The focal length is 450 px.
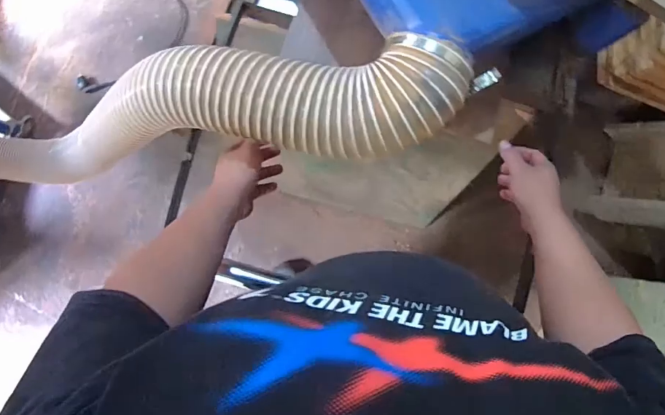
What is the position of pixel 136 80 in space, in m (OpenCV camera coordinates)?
(-0.267, -0.161, 0.547)

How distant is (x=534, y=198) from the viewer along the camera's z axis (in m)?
0.539

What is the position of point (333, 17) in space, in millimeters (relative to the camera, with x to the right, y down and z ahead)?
(-3, -277, 620)

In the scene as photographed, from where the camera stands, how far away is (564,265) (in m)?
0.465

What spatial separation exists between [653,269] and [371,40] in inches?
58.65

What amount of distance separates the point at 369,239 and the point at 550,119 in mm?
837

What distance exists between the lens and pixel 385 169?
1221 millimetres

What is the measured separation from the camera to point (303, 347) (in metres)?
0.252

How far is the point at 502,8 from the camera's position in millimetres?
463

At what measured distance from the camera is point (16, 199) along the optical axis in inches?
51.41

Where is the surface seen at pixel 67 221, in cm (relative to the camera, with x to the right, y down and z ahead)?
(-93.1, 7.9, 138.0)

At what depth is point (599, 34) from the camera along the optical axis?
1.987 feet

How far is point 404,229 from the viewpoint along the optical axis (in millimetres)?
1429

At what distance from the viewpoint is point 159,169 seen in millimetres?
1414
